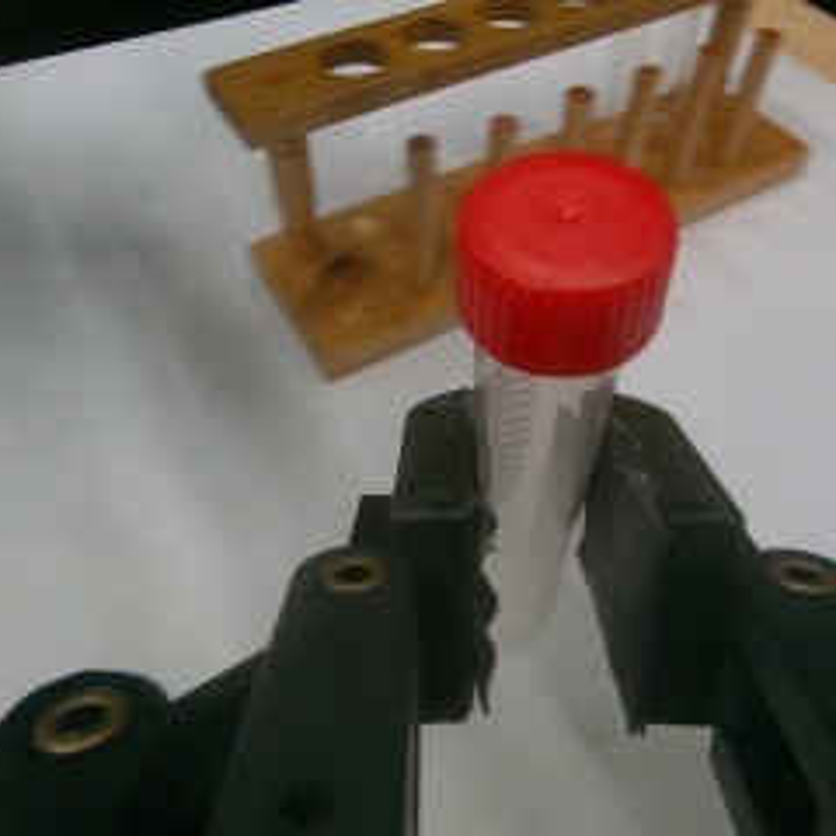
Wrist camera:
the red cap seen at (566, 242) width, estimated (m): 0.015
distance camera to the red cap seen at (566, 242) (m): 0.055
